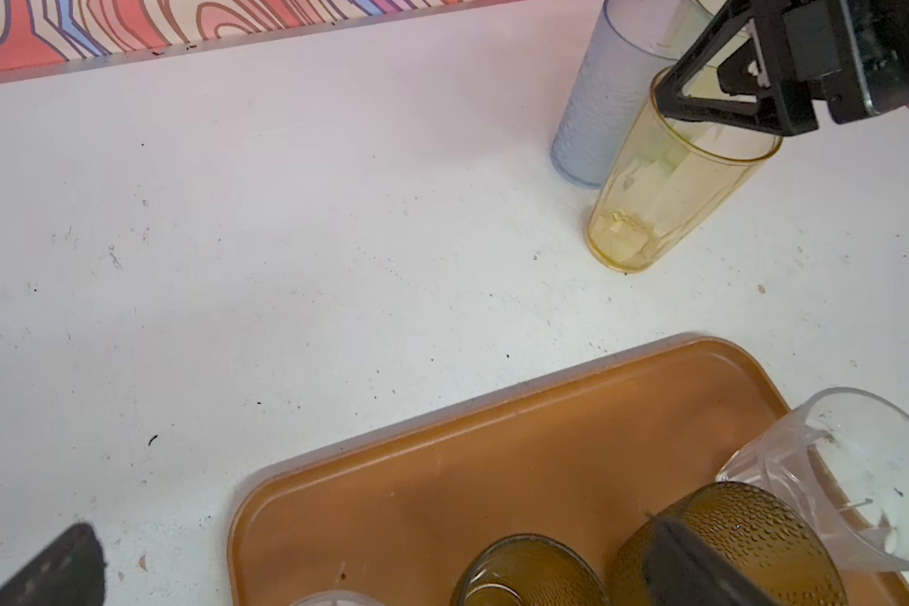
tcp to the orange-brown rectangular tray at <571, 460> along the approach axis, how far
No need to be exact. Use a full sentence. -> The forward offset of the orange-brown rectangular tray at <571, 460> from the gripper's fingertips along the tool axis is 20 cm.
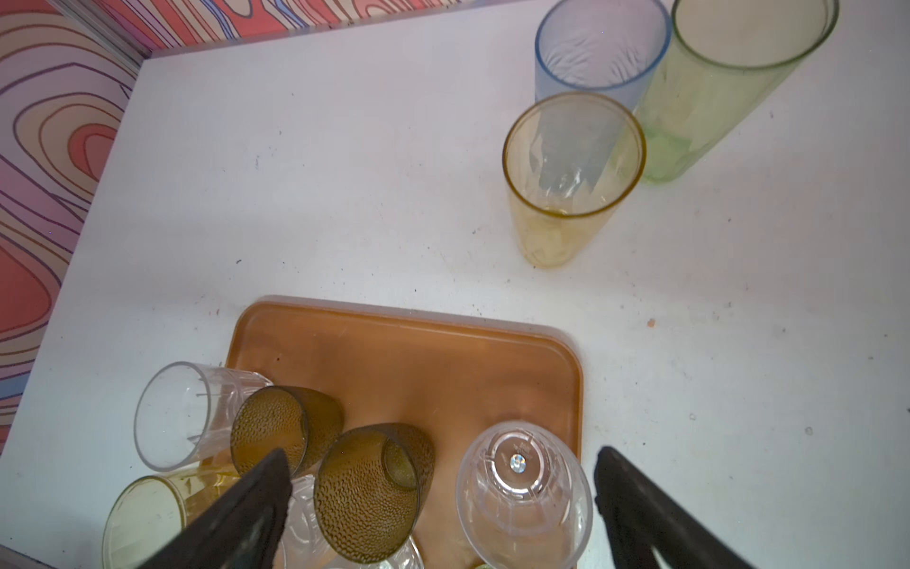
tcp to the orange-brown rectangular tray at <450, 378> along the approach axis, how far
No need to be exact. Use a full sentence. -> The forward offset of the orange-brown rectangular tray at <450, 378> from the gripper's fingertips along the tool axis is 18 cm.
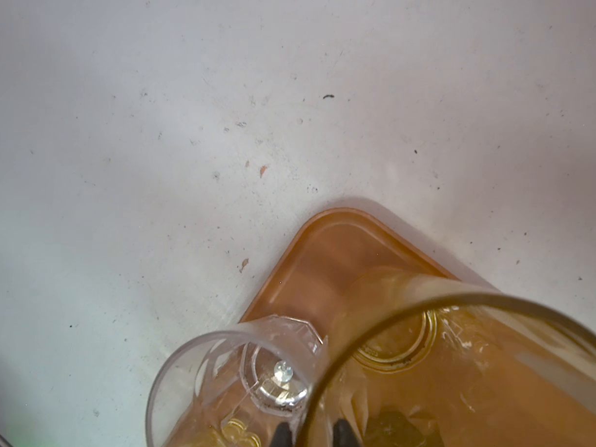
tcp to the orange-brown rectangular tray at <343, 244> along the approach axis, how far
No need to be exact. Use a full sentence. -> The forward offset of the orange-brown rectangular tray at <343, 244> from the gripper's fingertips along the tool axis is 14 cm.
